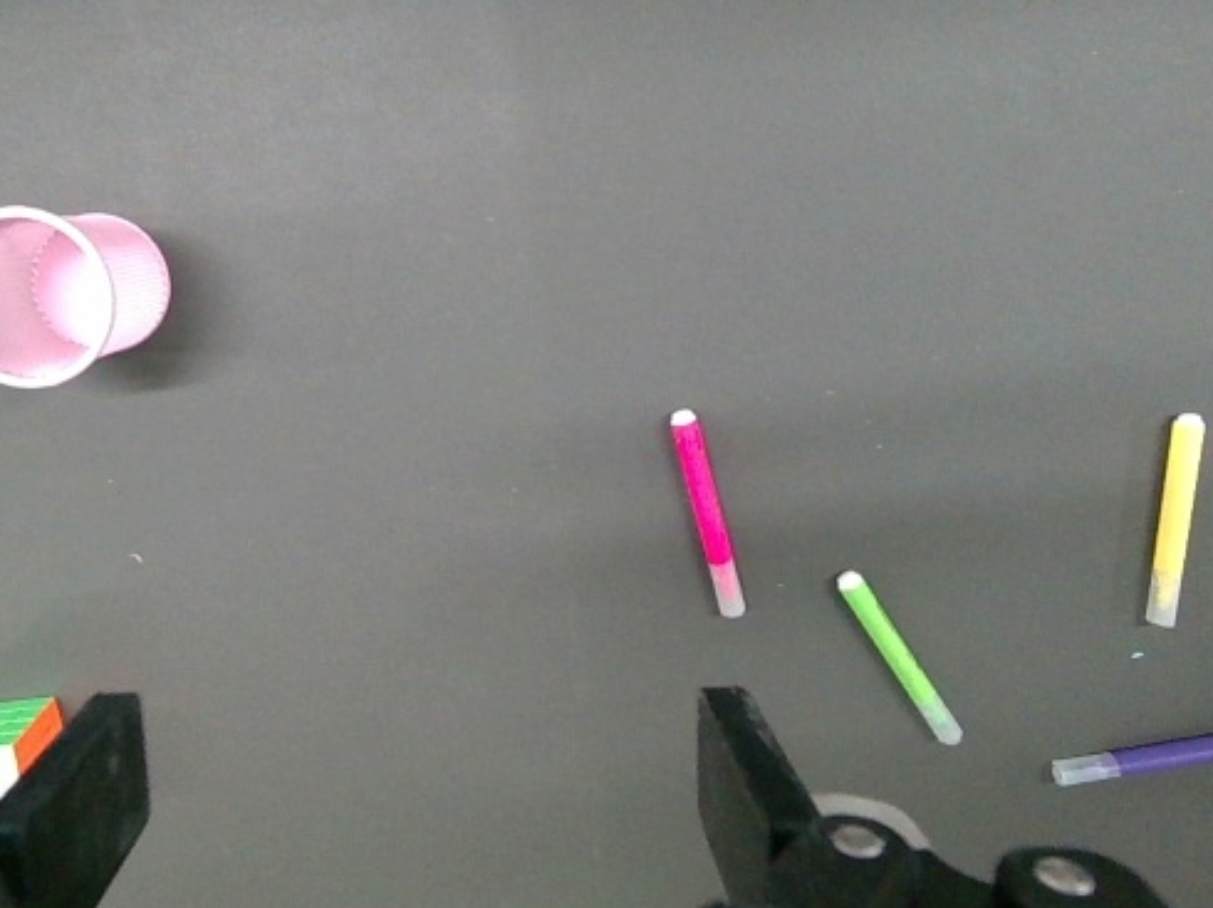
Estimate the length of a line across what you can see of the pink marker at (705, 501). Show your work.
True size ≈ 13.5 cm
Edges: (682, 412), (737, 618)
Apparent size = √((737 − 682)² + (618 − 412)²) = 213 px
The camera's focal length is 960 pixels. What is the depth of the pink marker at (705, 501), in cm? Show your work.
Depth = focal length × true size ÷ apparent size = 960 × 13.5 ÷ 213 = 60.8 cm
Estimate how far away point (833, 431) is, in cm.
57.6
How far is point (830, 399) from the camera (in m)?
0.572
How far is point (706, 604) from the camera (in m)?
0.598
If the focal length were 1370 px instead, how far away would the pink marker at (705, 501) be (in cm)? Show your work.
Depth = focal length × true size ÷ apparent size = 1370 × 13.5 ÷ 213 = 86.8 cm
